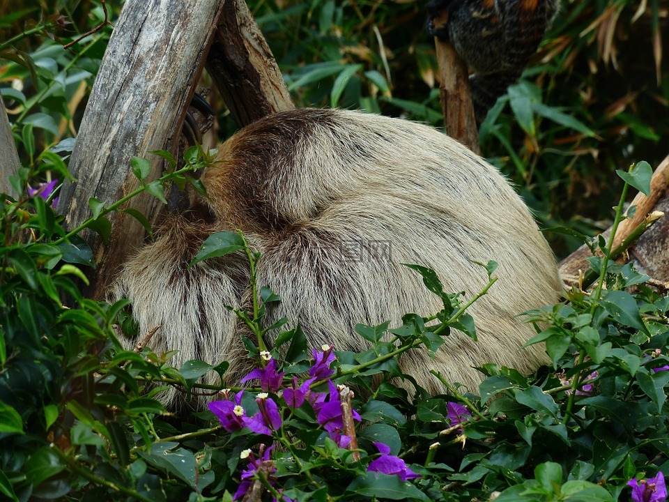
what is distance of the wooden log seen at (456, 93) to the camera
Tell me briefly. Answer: Roughly 134.3 cm from the viewpoint.
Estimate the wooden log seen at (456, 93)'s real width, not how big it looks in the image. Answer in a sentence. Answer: It's about 3.8 cm across.
